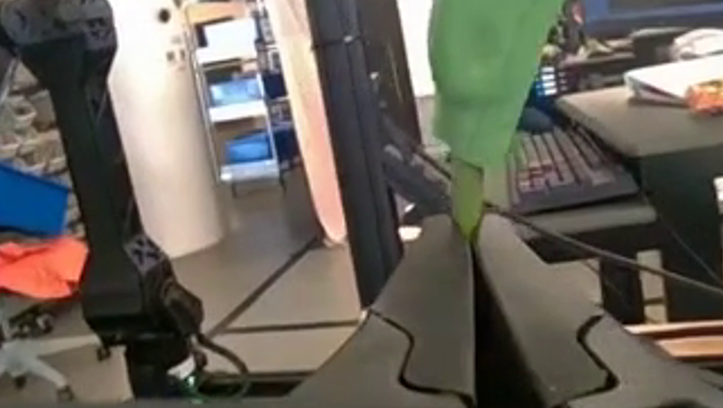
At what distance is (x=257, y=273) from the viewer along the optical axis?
4020 mm

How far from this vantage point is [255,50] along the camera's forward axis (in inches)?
194.99

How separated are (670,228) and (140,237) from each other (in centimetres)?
61.3

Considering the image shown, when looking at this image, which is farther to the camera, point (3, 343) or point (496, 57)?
point (3, 343)

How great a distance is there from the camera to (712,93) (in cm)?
97.7

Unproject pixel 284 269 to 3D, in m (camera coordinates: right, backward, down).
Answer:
(-0.407, -4.011, 0.343)

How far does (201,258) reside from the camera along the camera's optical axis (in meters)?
4.538

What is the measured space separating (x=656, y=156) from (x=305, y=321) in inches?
99.64

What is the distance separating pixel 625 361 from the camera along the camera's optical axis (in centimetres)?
6.5

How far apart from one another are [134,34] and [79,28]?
4.033 meters

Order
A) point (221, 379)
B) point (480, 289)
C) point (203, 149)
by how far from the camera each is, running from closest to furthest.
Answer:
1. point (480, 289)
2. point (221, 379)
3. point (203, 149)

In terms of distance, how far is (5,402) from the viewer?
3133 mm

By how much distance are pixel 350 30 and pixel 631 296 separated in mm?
499

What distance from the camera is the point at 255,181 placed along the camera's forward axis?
5.305 metres

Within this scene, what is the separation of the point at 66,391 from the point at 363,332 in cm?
331.3

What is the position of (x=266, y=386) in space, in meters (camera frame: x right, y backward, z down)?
(-0.090, -0.726, 0.173)

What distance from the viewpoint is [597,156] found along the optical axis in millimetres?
1095

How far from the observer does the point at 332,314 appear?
328.3 centimetres

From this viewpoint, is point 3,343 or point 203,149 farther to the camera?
point 203,149

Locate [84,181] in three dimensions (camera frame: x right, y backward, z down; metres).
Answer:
(-0.258, -0.693, -0.022)

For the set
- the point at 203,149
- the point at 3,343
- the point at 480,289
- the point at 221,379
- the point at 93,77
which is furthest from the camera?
the point at 203,149

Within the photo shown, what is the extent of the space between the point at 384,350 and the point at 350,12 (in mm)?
515

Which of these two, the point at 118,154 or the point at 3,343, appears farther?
the point at 3,343
